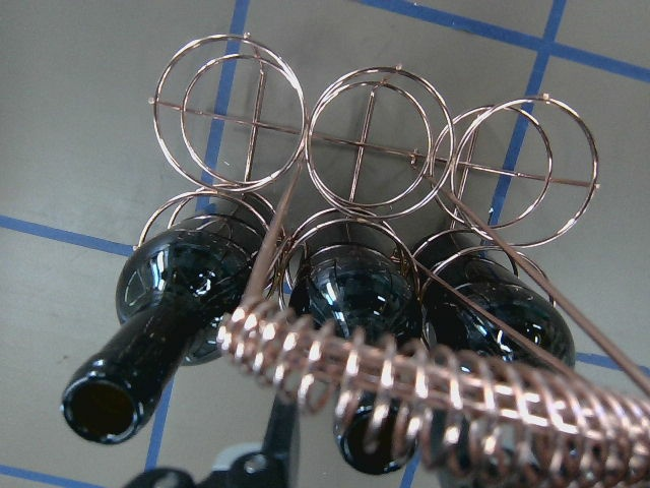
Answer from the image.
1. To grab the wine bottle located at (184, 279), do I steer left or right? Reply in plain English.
To bring the tool in line with the wine bottle located at (184, 279), nudge it left.
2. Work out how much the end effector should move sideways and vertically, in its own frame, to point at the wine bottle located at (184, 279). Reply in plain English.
To line the gripper up with the wine bottle located at (184, 279) in its own frame, it should move 7.8 centimetres to the left and 3.7 centimetres up.
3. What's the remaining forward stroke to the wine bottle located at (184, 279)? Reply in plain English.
To be level with the wine bottle located at (184, 279), the gripper must still advance 6.1 centimetres.
